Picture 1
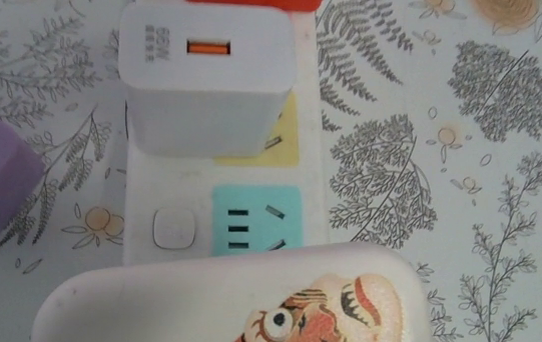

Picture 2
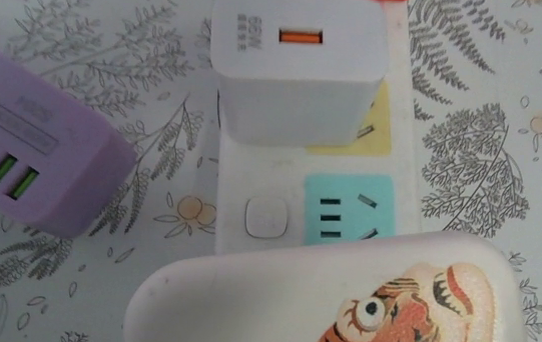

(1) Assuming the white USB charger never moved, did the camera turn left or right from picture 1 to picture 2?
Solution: left
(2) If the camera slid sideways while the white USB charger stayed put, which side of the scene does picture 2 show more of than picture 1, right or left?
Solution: left
